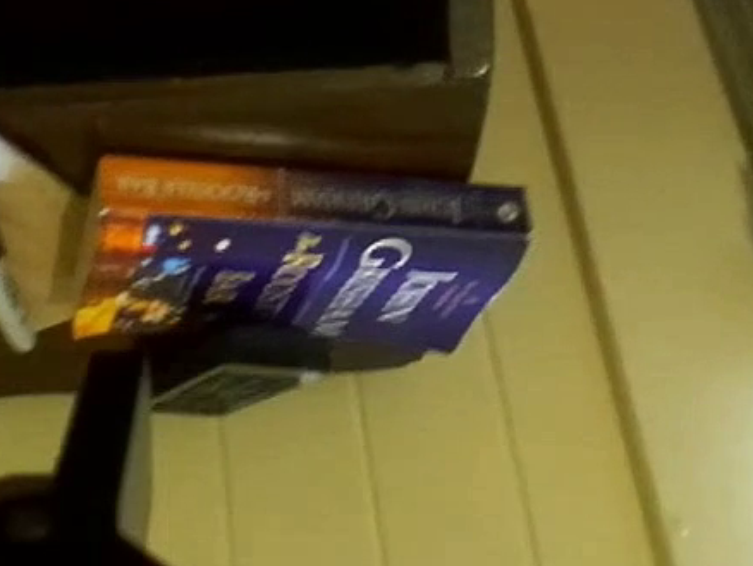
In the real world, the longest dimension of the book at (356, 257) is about 189 mm.
